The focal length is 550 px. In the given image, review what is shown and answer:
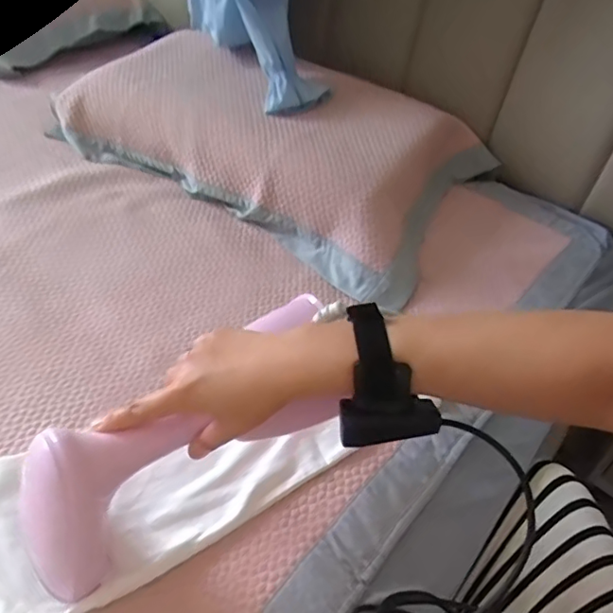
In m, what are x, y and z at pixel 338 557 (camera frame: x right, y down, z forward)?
(0.027, 0.217, 0.478)

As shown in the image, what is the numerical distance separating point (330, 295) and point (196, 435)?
0.332 metres

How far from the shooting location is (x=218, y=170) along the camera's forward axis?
0.788 metres

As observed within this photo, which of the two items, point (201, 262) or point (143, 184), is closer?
point (201, 262)

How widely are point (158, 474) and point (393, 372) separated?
0.274 m

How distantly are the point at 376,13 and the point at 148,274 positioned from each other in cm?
60.2

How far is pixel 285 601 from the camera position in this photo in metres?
0.440

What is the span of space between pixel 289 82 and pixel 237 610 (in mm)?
689

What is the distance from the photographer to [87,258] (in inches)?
27.97

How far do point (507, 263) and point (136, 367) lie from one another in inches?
18.60

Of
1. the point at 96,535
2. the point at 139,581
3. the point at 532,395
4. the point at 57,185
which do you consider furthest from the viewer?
the point at 57,185

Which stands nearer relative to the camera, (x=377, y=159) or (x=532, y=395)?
(x=532, y=395)

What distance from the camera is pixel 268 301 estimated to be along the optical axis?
0.689m

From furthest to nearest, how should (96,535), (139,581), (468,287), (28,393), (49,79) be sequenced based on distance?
1. (49,79)
2. (468,287)
3. (28,393)
4. (139,581)
5. (96,535)

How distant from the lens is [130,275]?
695 millimetres

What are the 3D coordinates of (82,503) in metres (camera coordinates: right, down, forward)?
(-0.151, 0.134, 0.374)

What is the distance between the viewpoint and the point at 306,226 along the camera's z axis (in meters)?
0.745

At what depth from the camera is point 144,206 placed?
78.8 centimetres

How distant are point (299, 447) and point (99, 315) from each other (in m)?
0.286

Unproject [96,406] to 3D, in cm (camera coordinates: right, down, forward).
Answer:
(-21.2, 10.1, 55.9)

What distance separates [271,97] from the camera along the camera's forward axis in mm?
817

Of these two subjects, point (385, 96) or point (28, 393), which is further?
point (385, 96)

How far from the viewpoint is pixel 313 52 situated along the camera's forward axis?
99.2cm
